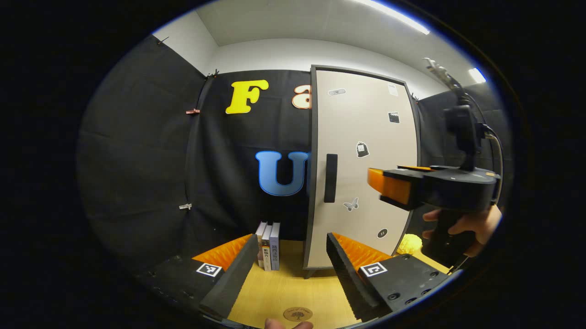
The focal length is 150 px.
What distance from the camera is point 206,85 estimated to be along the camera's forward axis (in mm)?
793

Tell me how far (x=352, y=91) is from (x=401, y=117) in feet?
0.627

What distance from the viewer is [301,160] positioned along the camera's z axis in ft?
2.786

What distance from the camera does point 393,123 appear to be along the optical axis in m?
0.365

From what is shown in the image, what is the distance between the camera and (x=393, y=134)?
366 mm

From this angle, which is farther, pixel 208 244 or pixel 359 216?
pixel 208 244

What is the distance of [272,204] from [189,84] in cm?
107.0

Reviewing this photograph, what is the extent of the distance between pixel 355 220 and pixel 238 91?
3.480 feet

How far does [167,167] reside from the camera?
0.599 m

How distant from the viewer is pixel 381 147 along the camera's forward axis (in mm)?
373

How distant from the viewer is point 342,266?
82 millimetres

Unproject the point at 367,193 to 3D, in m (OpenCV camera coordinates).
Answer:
(0.221, 0.088, 0.382)

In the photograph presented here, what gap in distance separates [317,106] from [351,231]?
45.0 centimetres

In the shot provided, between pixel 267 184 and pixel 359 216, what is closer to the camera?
pixel 359 216

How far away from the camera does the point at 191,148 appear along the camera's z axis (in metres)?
0.773

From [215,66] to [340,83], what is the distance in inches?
45.40

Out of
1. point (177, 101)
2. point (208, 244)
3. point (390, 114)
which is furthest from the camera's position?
point (208, 244)

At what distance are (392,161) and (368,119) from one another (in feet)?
0.532

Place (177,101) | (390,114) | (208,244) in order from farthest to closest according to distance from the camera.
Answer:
(208,244) → (177,101) → (390,114)

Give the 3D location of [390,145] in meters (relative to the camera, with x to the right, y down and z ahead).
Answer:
(0.300, -0.072, 0.368)

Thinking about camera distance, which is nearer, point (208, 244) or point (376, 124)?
point (376, 124)

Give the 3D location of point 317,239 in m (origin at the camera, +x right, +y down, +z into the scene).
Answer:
(0.082, 0.264, 0.406)

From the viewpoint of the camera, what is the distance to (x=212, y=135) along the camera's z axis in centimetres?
81.1
